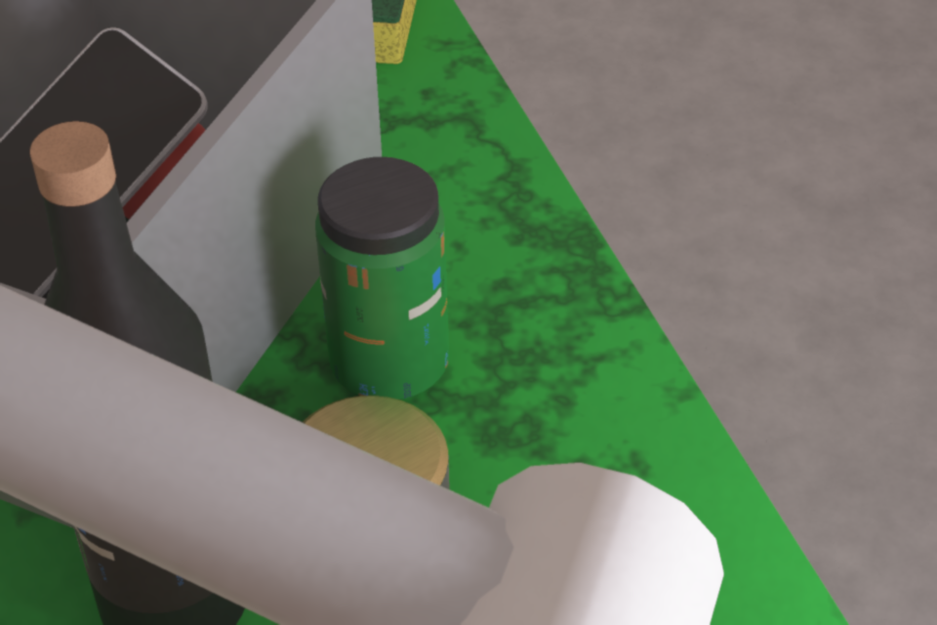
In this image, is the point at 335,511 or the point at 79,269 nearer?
the point at 335,511

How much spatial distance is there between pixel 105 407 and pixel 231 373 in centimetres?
45.0

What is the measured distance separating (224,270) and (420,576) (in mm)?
450

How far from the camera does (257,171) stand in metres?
0.947

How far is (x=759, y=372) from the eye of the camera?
221.2cm

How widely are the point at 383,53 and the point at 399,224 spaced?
0.312 m

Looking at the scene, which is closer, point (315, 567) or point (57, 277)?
point (315, 567)

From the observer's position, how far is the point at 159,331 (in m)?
0.751

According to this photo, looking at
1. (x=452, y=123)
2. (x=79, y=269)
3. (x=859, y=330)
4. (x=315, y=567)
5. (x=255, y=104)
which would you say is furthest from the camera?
(x=859, y=330)

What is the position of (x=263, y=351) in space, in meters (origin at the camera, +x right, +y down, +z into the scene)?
(-0.117, 0.022, 1.025)

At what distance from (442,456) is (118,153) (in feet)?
0.747

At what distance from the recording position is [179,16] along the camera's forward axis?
3.543 ft

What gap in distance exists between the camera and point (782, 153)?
2486 mm

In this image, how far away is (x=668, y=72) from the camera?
8.562 feet

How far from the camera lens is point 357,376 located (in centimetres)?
98.4

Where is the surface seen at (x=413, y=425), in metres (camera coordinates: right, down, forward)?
(-0.029, 0.059, 0.943)

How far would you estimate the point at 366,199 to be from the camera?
0.924m
